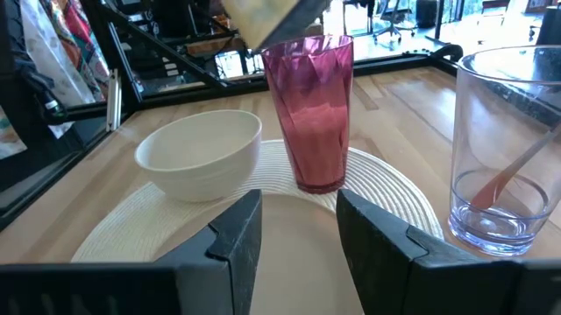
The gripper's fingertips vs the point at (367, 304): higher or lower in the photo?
higher
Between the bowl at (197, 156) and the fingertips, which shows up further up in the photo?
the bowl at (197, 156)
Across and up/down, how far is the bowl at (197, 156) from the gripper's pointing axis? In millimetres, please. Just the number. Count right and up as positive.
(-128, -85)
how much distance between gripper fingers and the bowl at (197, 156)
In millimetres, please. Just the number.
322
